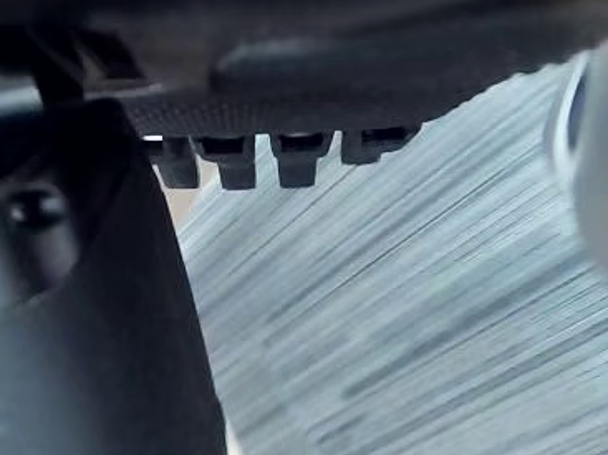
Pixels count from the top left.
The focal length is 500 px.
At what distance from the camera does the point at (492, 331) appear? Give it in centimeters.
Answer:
58.7 centimeters
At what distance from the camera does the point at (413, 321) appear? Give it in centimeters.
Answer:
62.6 centimeters
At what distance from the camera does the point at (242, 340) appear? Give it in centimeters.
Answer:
73.2 centimeters
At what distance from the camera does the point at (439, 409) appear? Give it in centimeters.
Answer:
60.0 centimeters
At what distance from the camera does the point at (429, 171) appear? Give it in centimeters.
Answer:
64.0 centimeters
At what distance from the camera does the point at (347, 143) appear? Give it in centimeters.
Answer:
10.7 centimeters
